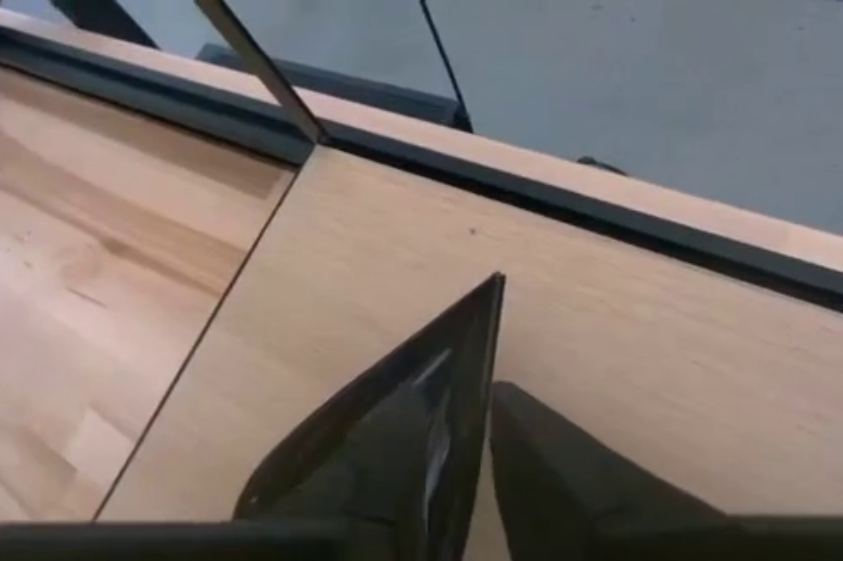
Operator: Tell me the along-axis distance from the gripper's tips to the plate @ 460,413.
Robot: 14 millimeters
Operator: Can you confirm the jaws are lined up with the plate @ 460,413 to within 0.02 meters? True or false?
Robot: True
